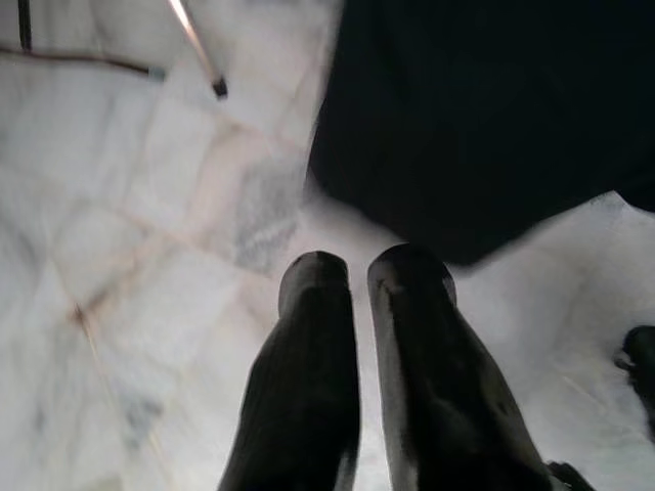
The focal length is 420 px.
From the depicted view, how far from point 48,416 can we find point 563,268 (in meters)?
0.983

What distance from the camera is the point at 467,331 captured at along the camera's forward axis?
0.235 feet

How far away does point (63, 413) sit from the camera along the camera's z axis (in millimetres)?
803

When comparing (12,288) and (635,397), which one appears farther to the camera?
(12,288)

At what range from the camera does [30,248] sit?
0.861 meters

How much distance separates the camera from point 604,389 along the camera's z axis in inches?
24.45

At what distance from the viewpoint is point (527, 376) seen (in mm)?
642

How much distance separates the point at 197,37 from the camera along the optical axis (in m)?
0.742

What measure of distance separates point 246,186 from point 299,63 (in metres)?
0.259

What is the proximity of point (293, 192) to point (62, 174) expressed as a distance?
1.669 feet

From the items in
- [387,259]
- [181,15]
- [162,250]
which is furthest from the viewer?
[162,250]

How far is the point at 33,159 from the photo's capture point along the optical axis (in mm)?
882

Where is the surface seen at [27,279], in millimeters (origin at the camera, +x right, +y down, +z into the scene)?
(-631, 70, 854)

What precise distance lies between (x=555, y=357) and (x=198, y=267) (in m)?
0.628

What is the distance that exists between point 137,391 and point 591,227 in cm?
84.2

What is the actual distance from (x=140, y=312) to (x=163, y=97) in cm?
43.5

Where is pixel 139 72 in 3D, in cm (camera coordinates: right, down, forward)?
(-37.9, -34.5, 81.6)

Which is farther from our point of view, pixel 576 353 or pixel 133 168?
pixel 133 168

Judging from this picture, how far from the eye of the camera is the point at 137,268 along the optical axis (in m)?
0.808

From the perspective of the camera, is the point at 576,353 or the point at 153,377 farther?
the point at 153,377

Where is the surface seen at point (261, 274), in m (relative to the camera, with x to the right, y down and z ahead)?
(-0.126, 0.052, 0.753)

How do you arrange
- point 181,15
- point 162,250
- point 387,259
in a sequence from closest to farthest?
1. point 387,259
2. point 181,15
3. point 162,250

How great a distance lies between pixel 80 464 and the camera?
78.5 cm
